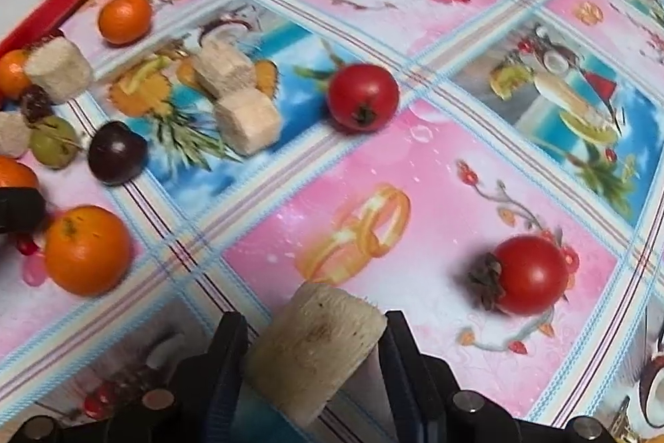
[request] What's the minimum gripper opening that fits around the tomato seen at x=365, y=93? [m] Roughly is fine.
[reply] Roughly 0.03 m.
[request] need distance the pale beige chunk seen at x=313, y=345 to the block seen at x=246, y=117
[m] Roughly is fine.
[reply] Roughly 0.10 m.
